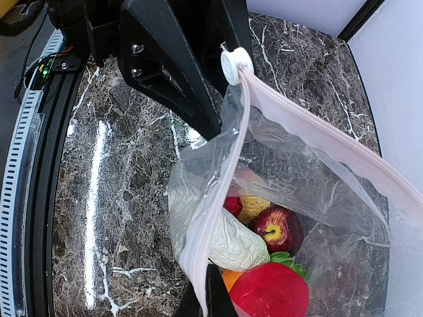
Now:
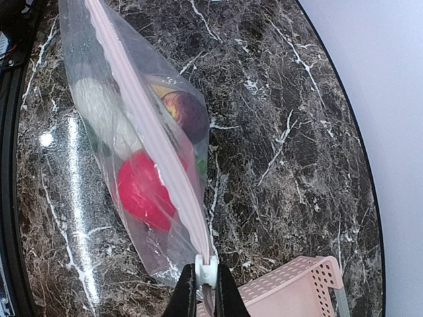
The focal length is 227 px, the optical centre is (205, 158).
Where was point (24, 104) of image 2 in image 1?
[74, 118]
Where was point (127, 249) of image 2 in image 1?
[168, 292]
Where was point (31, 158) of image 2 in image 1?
[76, 181]
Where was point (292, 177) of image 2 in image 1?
[326, 245]
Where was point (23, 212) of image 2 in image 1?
[59, 235]
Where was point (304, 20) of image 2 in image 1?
[360, 86]
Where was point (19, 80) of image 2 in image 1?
[71, 87]
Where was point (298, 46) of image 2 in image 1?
[352, 115]
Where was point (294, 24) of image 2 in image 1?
[351, 89]
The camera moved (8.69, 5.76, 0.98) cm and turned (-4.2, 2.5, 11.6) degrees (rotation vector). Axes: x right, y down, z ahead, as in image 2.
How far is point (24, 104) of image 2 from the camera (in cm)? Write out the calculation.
Match in image 1: (74, 118)
Lens distortion: too large to triangulate
Estimated depth ≈ 33.6 cm
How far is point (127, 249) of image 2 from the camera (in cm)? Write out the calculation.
Match in image 1: (168, 292)
Lens distortion: too large to triangulate
Estimated depth ≈ 31.4 cm
